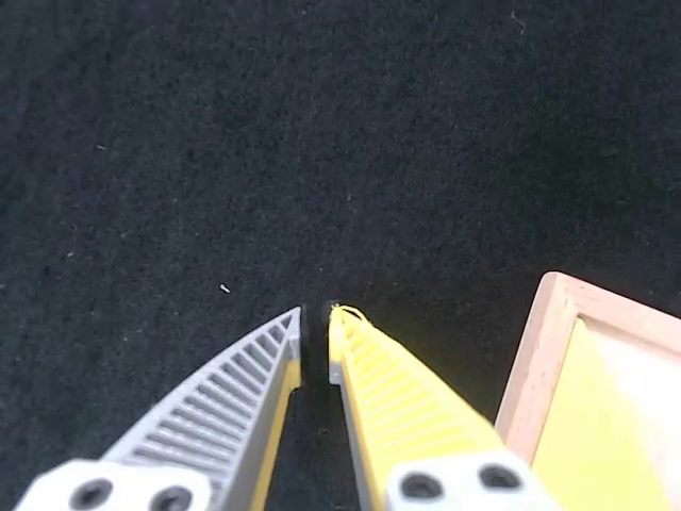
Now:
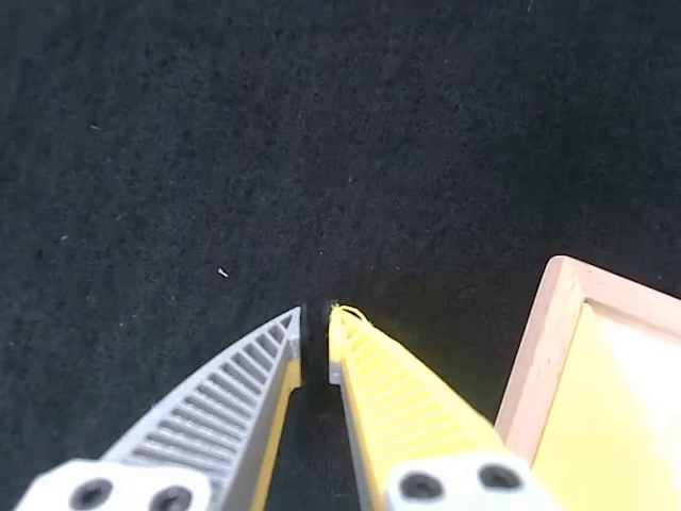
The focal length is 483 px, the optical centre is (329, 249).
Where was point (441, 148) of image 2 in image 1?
[436, 167]
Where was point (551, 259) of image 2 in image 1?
[545, 275]
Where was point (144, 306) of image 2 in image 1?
[147, 321]
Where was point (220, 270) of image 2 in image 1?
[222, 286]
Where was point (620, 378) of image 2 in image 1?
[613, 392]
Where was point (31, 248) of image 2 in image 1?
[38, 265]
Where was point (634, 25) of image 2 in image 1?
[624, 47]
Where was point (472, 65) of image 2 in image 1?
[467, 87]
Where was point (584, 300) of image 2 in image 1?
[577, 316]
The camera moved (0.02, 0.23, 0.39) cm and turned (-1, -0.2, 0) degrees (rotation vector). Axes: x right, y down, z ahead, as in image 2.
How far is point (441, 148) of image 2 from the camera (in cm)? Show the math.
In image 1: (436, 167)
Lens distortion: small
Corrected for the turn = (436, 167) rotated by (1, 0.2, 0) degrees = (438, 158)
Shift in y = 158 - 148 = 10 px
Pixels from centre = 158 - 249 = -91 px
Depth = (focal length · move down - pixels from centre · move ahead) / shift = (483 · 0.23 - (-91) · 0.39) / 10 = (111.09 - (-35.49)) / 10 = 146.58 / 10 = 14.7 cm
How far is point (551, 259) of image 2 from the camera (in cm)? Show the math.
In image 1: (545, 275)
Lens distortion: small
Corrected for the turn = (545, 275) rotated by (1, 0.2, 0) degrees = (547, 267)
Shift in y = 267 - 259 = 8 px, too small to triangulate
Depth ≈ 14.6 cm
